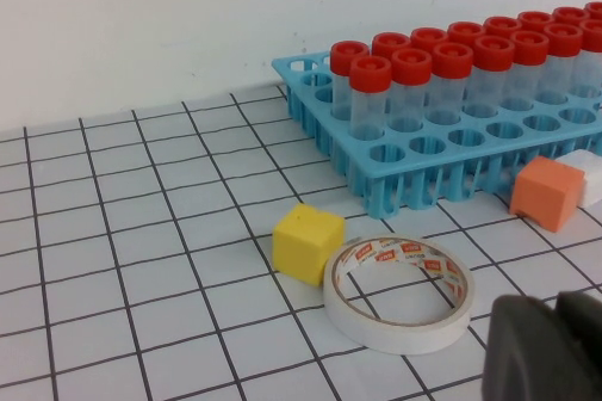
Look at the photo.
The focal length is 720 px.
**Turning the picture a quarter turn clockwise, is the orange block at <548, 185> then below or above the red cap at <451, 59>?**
Below.

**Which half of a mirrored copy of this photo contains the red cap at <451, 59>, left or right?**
Left.

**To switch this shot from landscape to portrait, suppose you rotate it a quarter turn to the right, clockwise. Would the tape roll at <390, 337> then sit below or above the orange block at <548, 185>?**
Above.

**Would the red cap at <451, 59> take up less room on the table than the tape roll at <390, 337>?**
Yes.

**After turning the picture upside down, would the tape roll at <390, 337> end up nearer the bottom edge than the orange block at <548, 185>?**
No.

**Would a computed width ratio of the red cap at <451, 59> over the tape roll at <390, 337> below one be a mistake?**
No.

